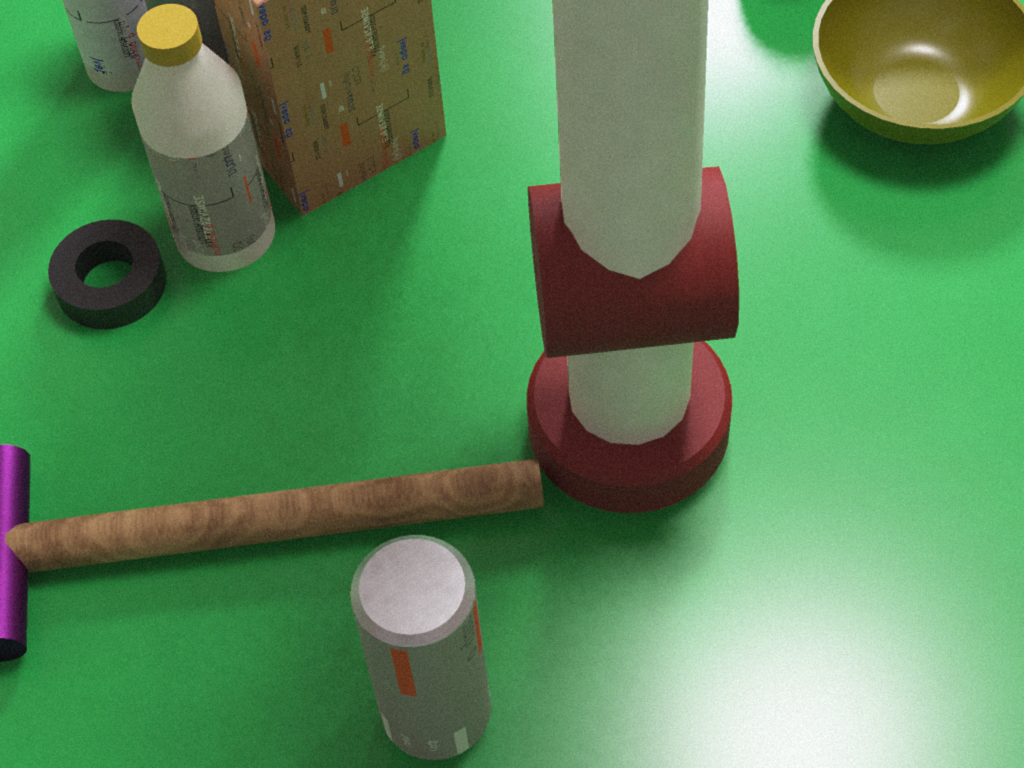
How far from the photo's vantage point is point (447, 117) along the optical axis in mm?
1118

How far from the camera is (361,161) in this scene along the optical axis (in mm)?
1079

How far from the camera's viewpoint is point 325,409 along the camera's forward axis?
3.320 ft

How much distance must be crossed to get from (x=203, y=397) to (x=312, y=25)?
0.206 m

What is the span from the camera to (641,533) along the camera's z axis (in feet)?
3.161

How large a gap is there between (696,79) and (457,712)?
305 mm

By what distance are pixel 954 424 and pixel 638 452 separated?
173 mm

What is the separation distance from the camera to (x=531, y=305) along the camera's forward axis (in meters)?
1.043

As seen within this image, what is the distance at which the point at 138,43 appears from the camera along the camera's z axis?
1.115 meters

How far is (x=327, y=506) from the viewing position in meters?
0.952

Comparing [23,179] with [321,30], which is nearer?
[321,30]

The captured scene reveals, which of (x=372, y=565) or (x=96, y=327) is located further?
(x=96, y=327)

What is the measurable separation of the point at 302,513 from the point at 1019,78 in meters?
0.476

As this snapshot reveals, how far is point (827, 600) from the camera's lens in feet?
3.079

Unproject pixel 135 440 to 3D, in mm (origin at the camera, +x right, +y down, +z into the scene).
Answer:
(-199, 30, 1007)

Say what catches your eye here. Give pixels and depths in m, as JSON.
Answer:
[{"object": "can", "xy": [423, 645], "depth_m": 0.793}]

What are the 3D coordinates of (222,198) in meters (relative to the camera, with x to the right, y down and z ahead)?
(-0.154, -0.099, 1.013)

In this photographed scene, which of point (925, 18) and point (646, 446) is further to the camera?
point (925, 18)
